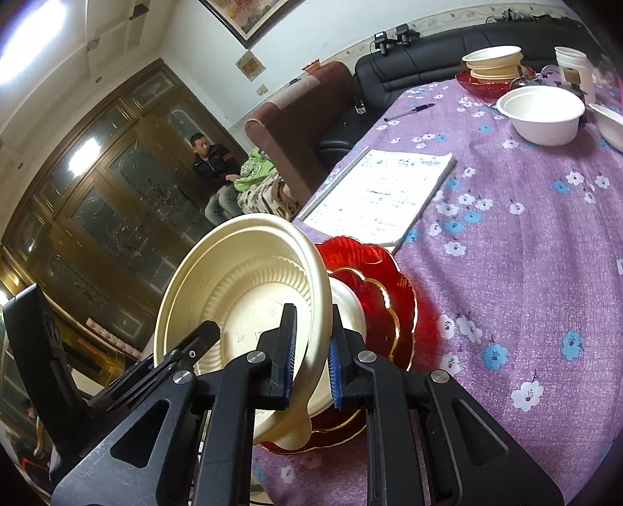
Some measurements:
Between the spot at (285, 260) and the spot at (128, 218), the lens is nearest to the spot at (285, 260).
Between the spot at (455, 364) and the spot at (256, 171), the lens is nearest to the spot at (455, 364).
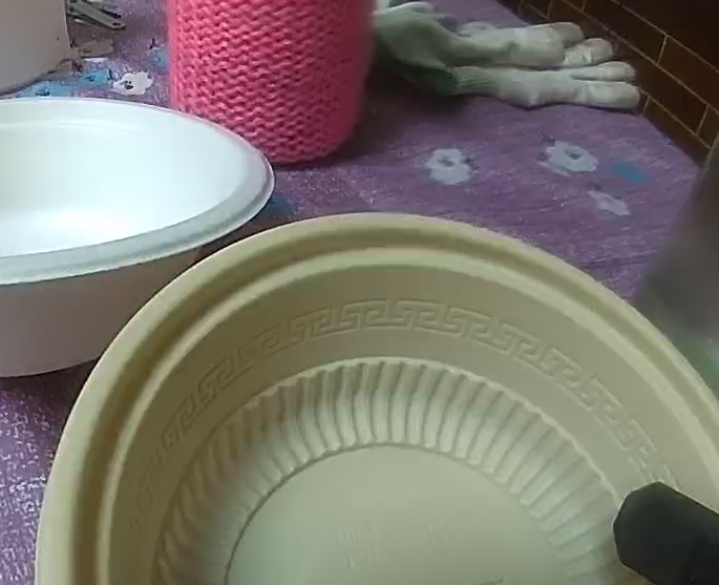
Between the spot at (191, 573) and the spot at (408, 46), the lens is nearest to the spot at (191, 573).
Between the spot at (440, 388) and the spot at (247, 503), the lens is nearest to the spot at (247, 503).
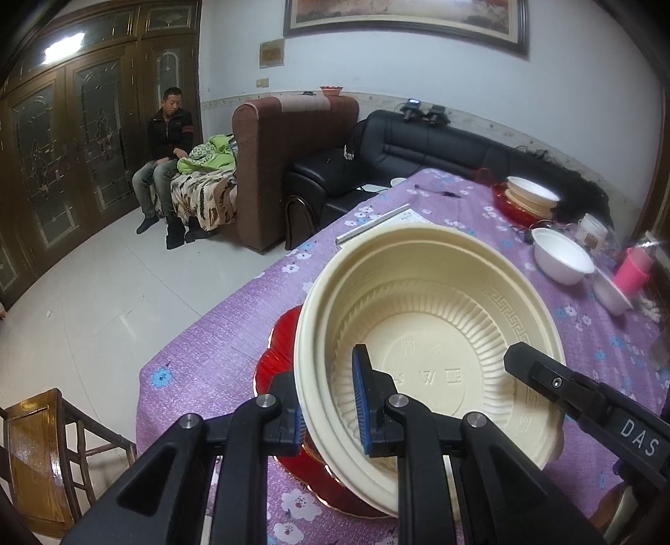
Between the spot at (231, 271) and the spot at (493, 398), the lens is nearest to the spot at (493, 398).
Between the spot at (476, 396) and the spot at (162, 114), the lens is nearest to the spot at (476, 396).
